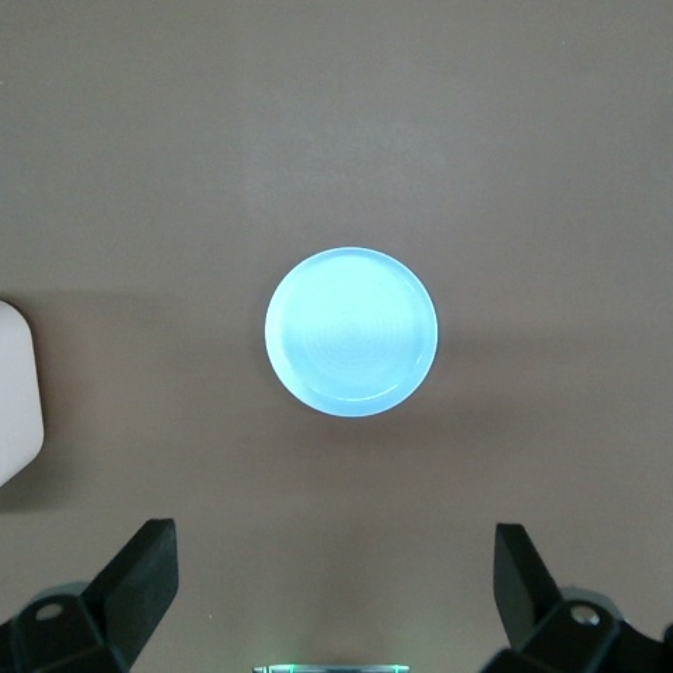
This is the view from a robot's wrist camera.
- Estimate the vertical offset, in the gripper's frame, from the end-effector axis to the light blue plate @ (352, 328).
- 2.0cm up.
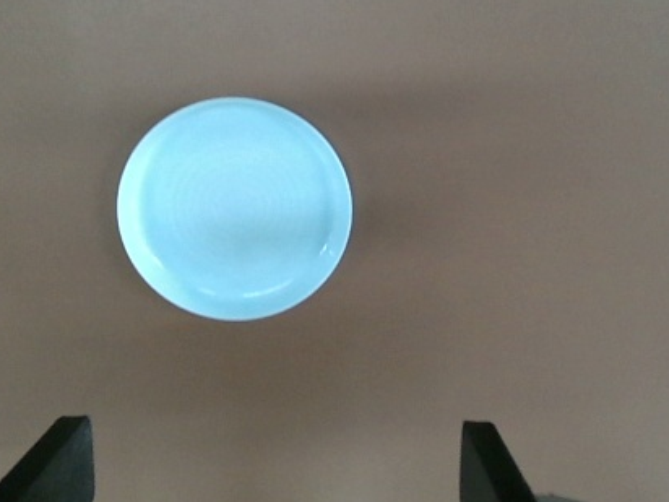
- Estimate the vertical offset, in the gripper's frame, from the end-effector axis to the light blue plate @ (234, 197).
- 2.7cm up.
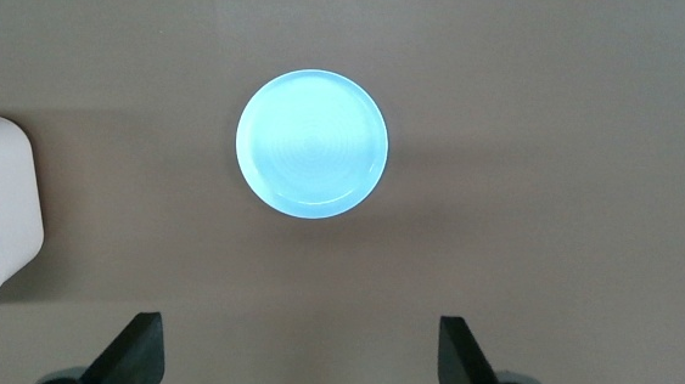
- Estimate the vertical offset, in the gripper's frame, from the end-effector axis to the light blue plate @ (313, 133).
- 3.9cm up.
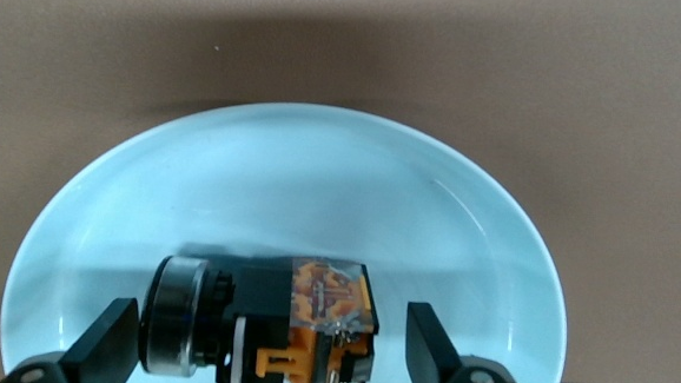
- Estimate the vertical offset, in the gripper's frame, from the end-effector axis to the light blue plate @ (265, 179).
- 5.1cm up.
